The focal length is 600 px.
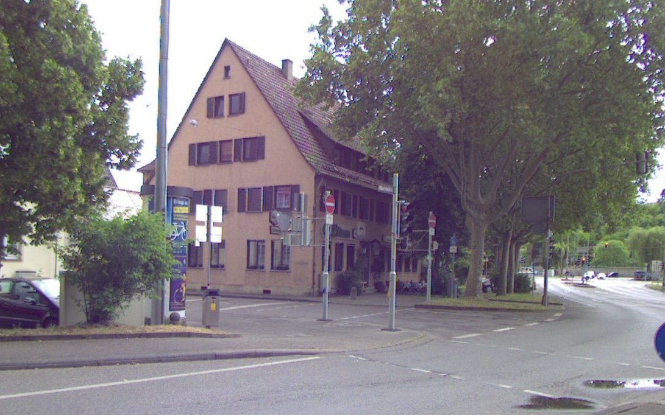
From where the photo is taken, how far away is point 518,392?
26.2 ft

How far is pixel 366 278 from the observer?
39.5m

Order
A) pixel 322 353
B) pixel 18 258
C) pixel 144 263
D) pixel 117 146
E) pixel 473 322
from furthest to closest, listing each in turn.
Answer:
pixel 18 258, pixel 473 322, pixel 144 263, pixel 117 146, pixel 322 353

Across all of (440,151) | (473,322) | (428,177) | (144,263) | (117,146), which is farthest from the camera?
(440,151)

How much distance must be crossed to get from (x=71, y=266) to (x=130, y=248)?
257 cm

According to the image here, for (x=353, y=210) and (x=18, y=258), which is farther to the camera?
(x=353, y=210)

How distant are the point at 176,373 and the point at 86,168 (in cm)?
452

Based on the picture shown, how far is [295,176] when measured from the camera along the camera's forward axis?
109 feet

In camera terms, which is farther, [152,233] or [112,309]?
[152,233]

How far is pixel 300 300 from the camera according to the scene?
86.0ft

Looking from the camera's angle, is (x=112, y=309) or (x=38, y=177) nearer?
(x=38, y=177)

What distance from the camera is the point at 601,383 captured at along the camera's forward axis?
29.1 feet

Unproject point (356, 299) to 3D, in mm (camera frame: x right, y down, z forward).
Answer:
(1071, 4184, 28372)

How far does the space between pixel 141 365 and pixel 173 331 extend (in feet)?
9.99

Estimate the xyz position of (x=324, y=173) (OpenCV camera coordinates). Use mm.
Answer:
(-521, -1814, 34050)

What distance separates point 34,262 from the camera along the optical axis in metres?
23.7

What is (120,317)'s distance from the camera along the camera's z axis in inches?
529

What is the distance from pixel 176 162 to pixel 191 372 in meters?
30.2

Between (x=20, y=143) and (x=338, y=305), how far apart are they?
51.6ft

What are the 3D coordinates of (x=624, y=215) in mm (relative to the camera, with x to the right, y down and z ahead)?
(24549, 902, 55398)

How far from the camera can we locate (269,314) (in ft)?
64.1

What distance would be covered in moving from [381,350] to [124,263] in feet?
18.3

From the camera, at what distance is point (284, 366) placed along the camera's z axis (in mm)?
9012
